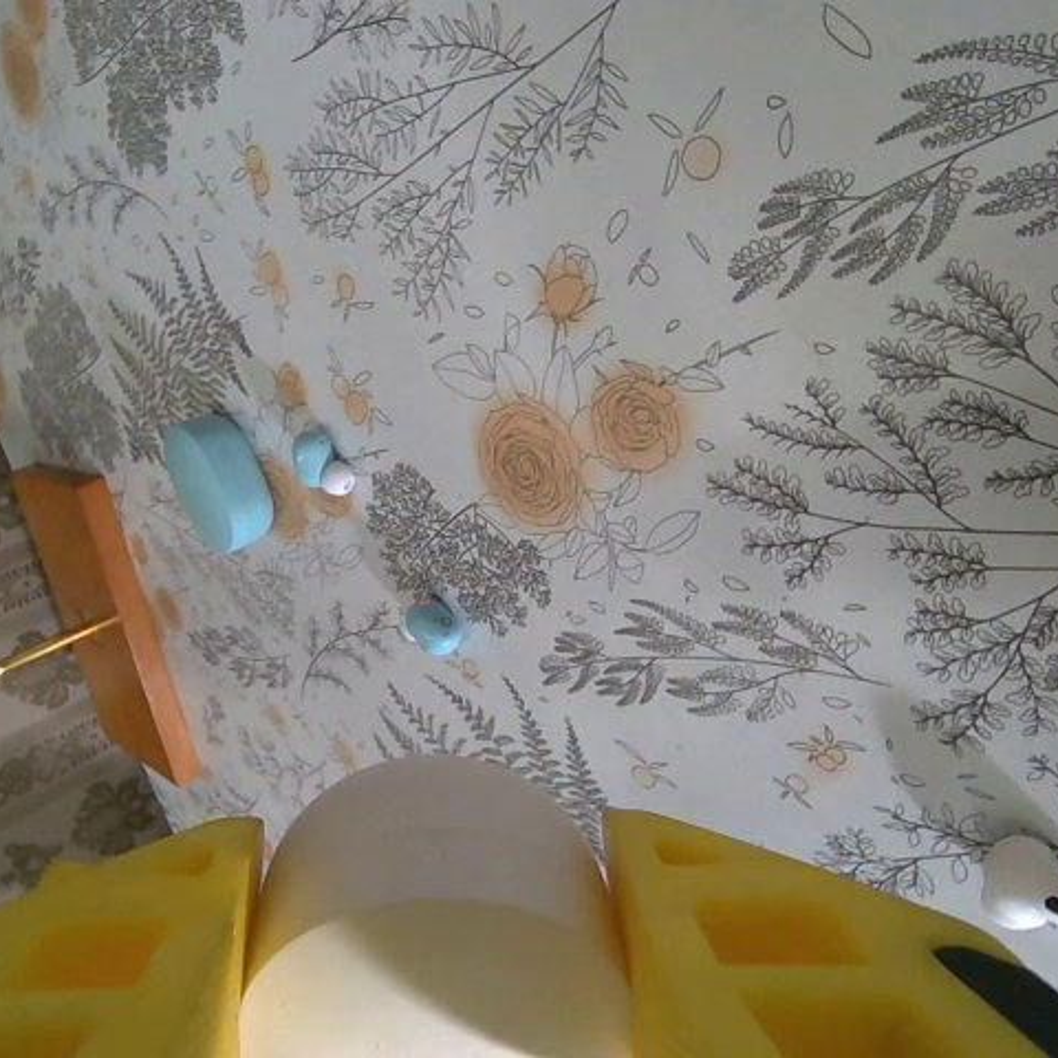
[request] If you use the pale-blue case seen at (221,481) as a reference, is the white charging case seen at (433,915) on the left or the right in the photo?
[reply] right
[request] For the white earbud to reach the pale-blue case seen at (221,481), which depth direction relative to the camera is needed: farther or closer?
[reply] farther
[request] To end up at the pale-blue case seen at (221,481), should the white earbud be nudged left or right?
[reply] left
